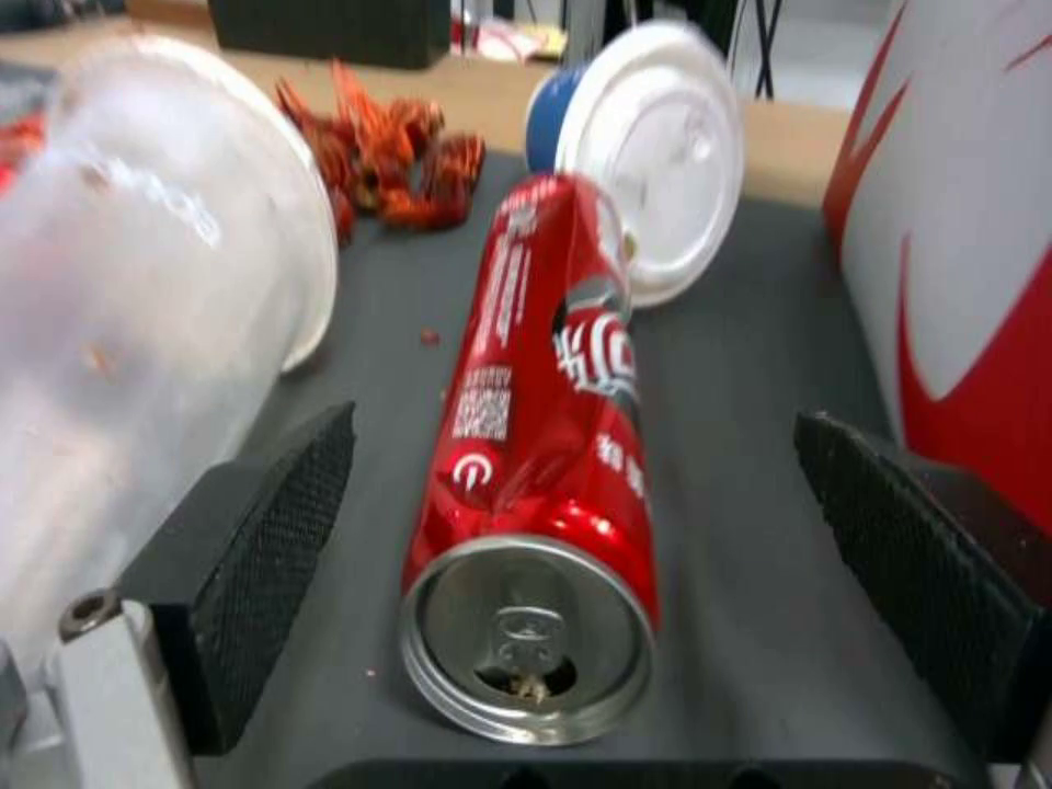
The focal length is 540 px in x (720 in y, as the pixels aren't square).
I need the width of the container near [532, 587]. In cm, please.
4.7 cm.
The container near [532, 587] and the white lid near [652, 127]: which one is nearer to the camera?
The container.
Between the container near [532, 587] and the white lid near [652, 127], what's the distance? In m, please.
0.166 m.
